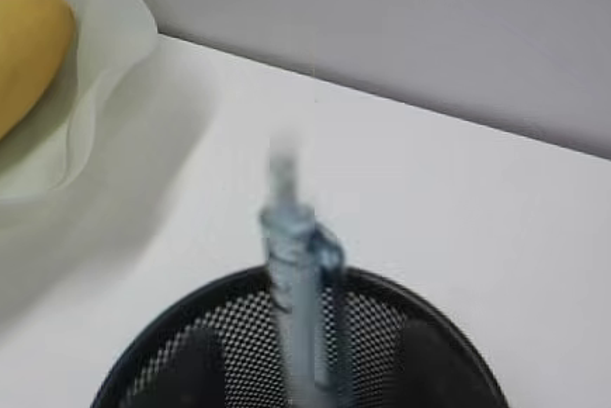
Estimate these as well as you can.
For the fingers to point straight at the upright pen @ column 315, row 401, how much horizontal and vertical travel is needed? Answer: right 0.1 cm / down 1.0 cm
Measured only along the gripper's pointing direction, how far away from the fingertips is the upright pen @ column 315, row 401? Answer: 0.6 cm
